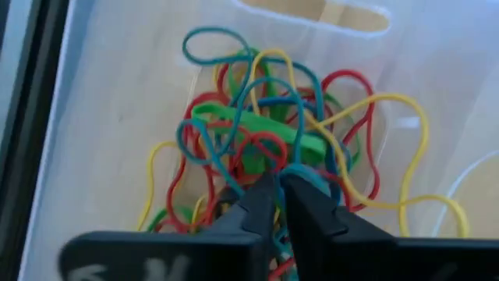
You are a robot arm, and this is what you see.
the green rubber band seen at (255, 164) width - 1.1 cm
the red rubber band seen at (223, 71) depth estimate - 14.9 cm
